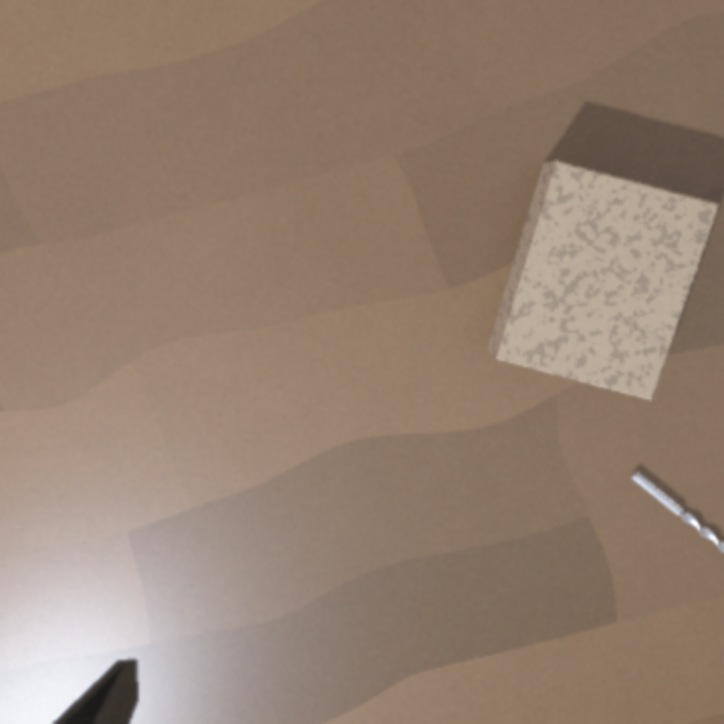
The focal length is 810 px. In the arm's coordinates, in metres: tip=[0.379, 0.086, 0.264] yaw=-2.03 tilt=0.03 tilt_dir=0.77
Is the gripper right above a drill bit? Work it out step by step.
Drill bit: at (680, 511)
Where the gripper would land: (400, 416)
Error right in the picture ≈ 0.110 m
Error up in the picture ≈ -0.036 m
Picture right, in the arm's axes = (cos(yaw), sin(yaw)) = (cos(-2.03), sin(-2.03)) = (-0.443, -0.896)
Picture up, in the arm's axes = (-sin(yaw), cos(yaw)) = (0.896, -0.443)
Move = error right · picture right + error up · picture up = 0.110 · (-0.443, -0.896) + (-0.036) · (0.896, -0.443) = (-0.081, -0.083) m
New position = tip + move = (0.379, 0.086) + (-0.081, -0.083) = (0.298, 0.003) m
Length of the move = √((-0.081)² + (-0.083)²) = 0.116 m
Lined up (within 0.02 m)? 0.116 ≥ 0.02, so no
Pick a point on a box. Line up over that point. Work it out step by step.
Box: at (599, 279)
Where the gripper would land: (400, 416)
Error right in the picture ≈ 0.069 m
Error up in the picture ≈ 0.057 m
Picture right, in the arm's axes = (cos(yaw), sin(yaw)) = (cos(-2.03), sin(-2.03)) = (-0.443, -0.896)
Picture up, in the arm's axes = (-sin(yaw), cos(yaw)) = (0.896, -0.443)
Move = error right · picture right + error up · picture up = 0.069 · (-0.443, -0.896) + 0.057 · (0.896, -0.443) = (0.021, -0.087) m
New position = tip + move = (0.379, 0.086) + (0.021, -0.087) = (0.400, -0.001) m
Length of the move = √(0.021² + (-0.087)²) = 0.089 m
Lined up before the move (within 0.02 m)? 0.089 ≥ 0.02, so no
